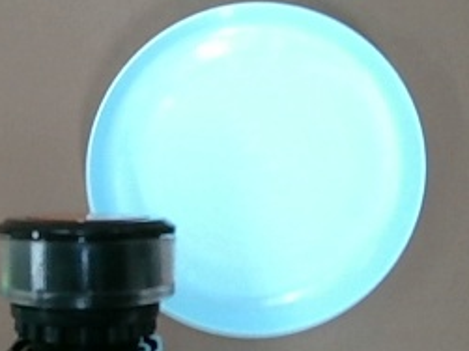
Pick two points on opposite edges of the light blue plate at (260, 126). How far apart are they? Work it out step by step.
Physical span ≈ 18.6 cm
Edges: (165, 30), (357, 299)
Span in pixels = √((357 - 165)² + (299 - 30)²) = 330 px
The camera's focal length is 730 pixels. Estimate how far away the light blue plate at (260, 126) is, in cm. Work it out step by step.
Depth = focal length × physical span / span in pixels = 730 × 18.6 / 330 = 41.1 cm
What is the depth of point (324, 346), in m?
0.43
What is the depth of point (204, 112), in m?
0.41
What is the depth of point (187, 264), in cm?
42.3
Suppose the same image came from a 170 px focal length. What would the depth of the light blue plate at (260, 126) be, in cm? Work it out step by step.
Depth = focal length × physical span / span in pixels = 170 × 18.6 / 330 = 9.6 cm
